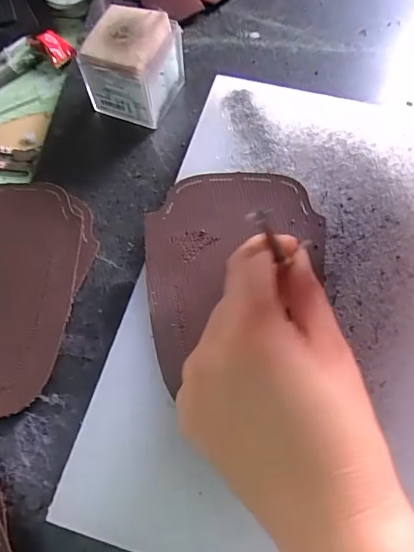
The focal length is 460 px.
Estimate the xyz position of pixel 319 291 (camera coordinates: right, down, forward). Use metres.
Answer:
(0.052, 0.007, 0.210)

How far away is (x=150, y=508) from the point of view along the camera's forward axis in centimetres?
21.6

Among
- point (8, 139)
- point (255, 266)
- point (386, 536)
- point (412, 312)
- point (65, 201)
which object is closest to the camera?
point (386, 536)

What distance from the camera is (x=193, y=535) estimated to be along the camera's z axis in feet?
0.696

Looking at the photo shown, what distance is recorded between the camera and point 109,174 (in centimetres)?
33.4

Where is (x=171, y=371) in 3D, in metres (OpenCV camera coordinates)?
(-0.019, 0.051, 0.244)

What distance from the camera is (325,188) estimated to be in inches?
11.36

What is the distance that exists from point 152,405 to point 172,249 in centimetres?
9.0

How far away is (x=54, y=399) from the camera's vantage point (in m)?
0.268

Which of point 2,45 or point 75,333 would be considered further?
point 2,45

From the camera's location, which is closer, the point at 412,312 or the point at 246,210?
the point at 412,312

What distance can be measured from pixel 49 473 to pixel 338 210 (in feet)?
0.744

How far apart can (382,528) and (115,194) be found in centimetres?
25.7

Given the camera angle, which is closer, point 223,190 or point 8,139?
point 223,190

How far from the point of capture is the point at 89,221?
0.315m

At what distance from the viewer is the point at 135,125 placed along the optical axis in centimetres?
35.2

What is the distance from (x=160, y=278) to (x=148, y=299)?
14 millimetres

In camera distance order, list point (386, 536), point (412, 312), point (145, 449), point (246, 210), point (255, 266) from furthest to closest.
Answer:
point (246, 210), point (412, 312), point (145, 449), point (255, 266), point (386, 536)

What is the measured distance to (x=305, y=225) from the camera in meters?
0.276

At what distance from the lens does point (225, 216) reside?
28.0cm

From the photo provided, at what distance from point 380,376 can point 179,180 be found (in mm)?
165

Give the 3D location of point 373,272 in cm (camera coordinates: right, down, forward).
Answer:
(9.7, -0.2, 26.4)

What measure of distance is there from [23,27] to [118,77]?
183 millimetres
